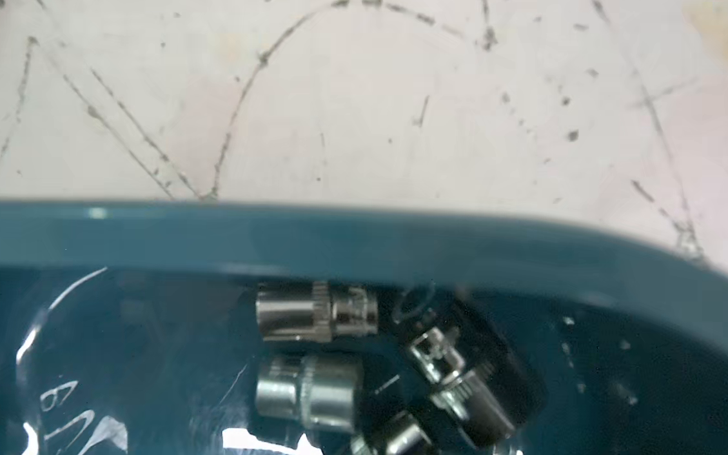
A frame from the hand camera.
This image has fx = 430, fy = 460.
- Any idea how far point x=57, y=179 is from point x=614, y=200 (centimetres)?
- Around 13.3 cm, point to point.
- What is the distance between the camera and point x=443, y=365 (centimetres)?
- Looks like 9.2 cm.
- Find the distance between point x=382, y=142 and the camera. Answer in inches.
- That's 4.0 in.
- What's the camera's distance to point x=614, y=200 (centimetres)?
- That's 10.4 cm.
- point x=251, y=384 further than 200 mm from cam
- no
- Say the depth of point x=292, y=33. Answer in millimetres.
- Maybe 98 mm.
